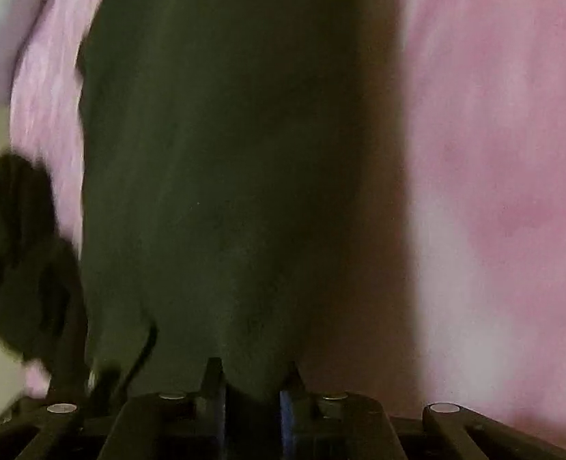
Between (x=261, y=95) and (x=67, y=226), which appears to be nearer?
(x=261, y=95)

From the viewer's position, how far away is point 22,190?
1.935ft

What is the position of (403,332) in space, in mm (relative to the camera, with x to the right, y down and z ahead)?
(38, 32, 156)

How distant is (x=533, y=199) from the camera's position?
121mm

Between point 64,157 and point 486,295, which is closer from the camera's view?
point 486,295

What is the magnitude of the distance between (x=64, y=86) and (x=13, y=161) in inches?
5.44

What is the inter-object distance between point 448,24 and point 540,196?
2.33 inches

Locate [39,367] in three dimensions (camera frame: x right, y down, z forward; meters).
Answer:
(-0.290, 0.165, 0.542)

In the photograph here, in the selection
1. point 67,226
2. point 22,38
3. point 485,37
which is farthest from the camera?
point 22,38

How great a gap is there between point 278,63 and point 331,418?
0.315 feet

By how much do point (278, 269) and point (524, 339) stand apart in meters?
0.069

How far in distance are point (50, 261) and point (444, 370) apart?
0.460 m

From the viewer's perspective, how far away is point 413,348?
6.02 inches

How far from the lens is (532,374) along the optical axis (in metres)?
0.119

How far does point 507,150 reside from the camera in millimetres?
127

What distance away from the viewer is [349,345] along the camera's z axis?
176 millimetres

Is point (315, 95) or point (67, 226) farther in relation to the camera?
point (67, 226)

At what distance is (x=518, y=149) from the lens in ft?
0.408

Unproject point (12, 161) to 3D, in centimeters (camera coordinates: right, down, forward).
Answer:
(-36.8, -9.7, 62.2)

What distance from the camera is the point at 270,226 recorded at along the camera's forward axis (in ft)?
0.436

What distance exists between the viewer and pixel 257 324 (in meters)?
0.130

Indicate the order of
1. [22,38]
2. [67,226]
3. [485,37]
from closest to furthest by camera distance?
1. [485,37]
2. [67,226]
3. [22,38]

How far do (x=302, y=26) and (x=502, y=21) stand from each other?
0.058 m
